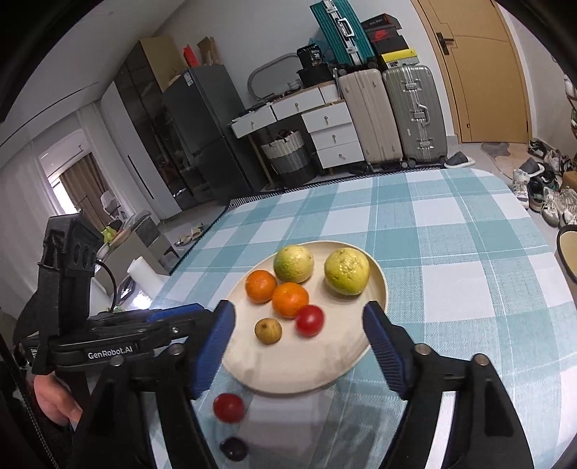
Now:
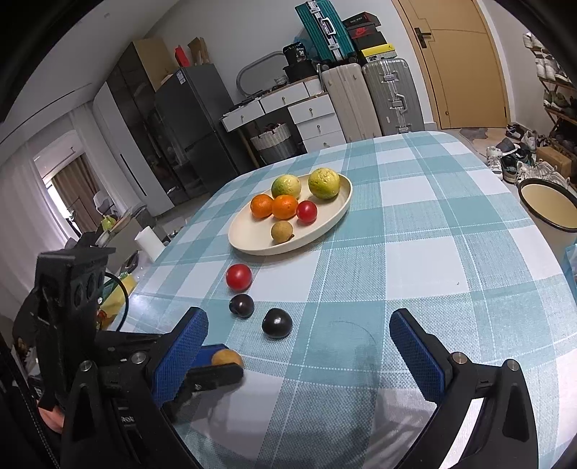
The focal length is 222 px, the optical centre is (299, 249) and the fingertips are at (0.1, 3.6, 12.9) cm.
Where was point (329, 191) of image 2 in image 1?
[352, 289]
